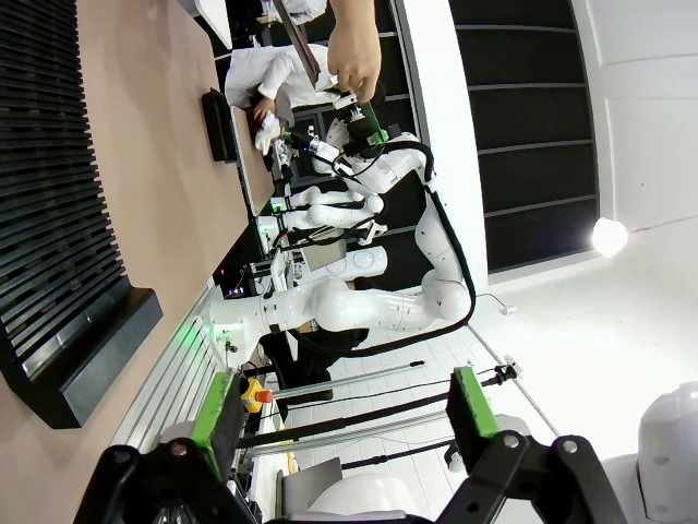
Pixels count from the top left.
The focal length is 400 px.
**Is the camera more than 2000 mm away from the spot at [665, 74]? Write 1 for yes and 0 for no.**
1

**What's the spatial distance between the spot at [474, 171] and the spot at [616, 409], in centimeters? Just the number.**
330.5

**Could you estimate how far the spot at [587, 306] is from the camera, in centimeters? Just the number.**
452.4

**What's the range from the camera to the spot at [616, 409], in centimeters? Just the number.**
294.4

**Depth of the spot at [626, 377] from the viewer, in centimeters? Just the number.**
324.8

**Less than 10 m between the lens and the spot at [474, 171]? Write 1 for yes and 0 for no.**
1

